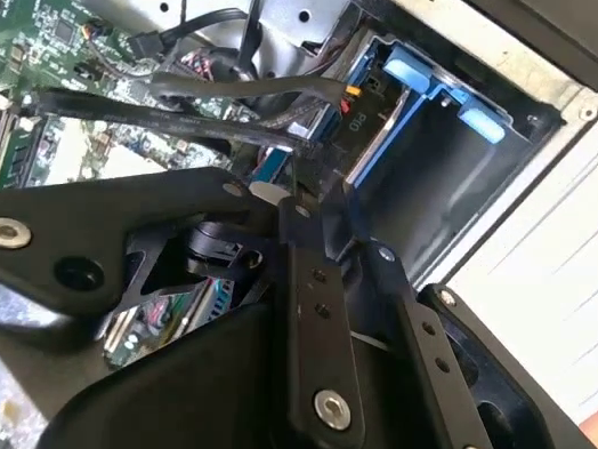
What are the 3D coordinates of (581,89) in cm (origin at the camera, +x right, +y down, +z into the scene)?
(8.8, -4.2, 13.7)

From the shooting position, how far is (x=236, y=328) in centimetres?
8.0

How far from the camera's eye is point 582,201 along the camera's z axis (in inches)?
12.76

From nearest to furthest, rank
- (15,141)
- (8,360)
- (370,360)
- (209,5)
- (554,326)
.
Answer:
(8,360), (370,360), (209,5), (15,141), (554,326)

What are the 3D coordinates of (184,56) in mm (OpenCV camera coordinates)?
(-74, -108, 288)

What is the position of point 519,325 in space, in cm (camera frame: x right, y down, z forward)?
(18.5, 8.4, 37.7)

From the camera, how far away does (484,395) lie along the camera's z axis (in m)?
0.098

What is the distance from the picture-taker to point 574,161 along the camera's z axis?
312mm

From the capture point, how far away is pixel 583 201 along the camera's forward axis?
0.324 meters

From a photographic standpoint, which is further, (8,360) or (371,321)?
(371,321)

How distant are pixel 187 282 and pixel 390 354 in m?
0.046

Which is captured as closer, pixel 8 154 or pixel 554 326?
pixel 8 154

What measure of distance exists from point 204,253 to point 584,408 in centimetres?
45.0

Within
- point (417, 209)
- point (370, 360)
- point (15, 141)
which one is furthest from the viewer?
point (15, 141)

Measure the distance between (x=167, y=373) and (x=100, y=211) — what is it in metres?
0.032

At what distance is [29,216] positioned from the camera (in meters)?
0.072

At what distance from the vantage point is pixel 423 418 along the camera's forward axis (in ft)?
0.235

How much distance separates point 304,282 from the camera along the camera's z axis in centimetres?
8.8

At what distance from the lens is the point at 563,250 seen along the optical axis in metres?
0.342

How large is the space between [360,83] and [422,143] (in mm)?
129

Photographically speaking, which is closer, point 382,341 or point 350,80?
point 382,341
